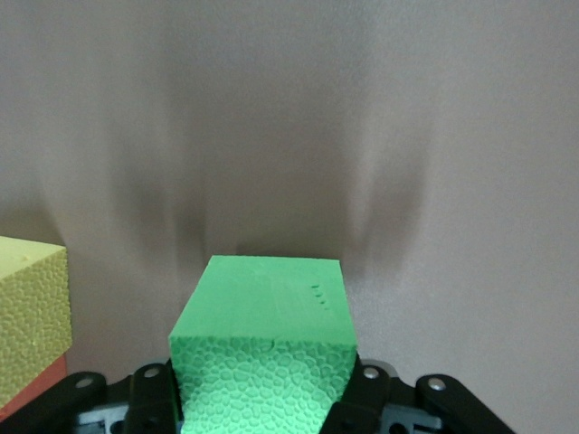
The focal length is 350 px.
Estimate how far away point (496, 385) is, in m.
0.180
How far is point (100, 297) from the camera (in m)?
0.186
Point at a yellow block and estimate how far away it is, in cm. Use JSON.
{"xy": [34, 306], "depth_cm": 16.4}
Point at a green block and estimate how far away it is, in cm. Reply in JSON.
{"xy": [262, 339], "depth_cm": 10.8}
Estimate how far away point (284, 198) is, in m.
0.163
